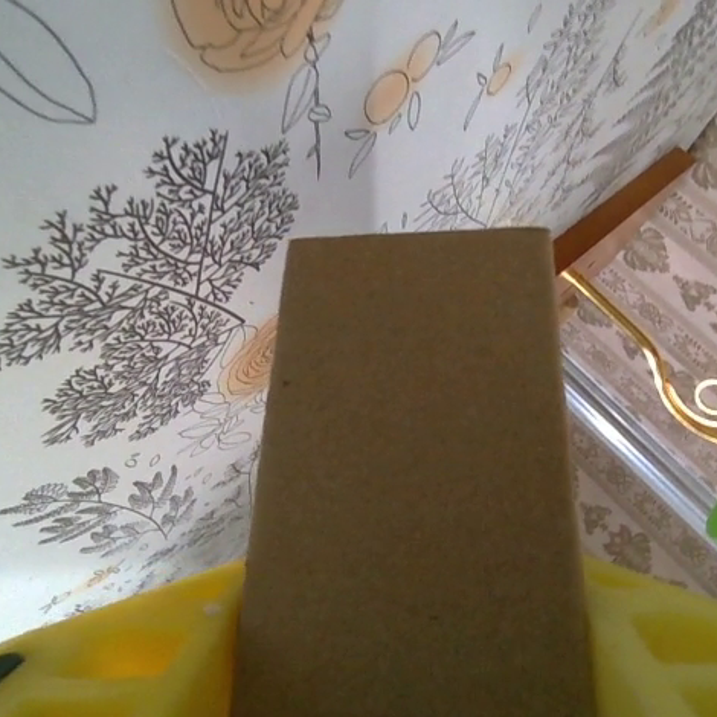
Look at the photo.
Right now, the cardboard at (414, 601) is 0.026 m from the gripper tips.
